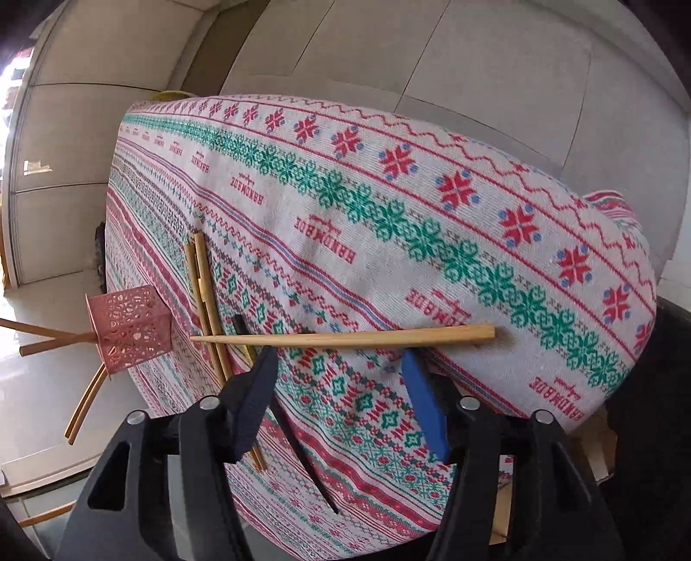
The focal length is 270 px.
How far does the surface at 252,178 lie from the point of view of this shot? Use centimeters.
14.3 cm

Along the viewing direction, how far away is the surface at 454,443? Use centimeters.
6.1 cm

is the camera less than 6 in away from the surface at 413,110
No

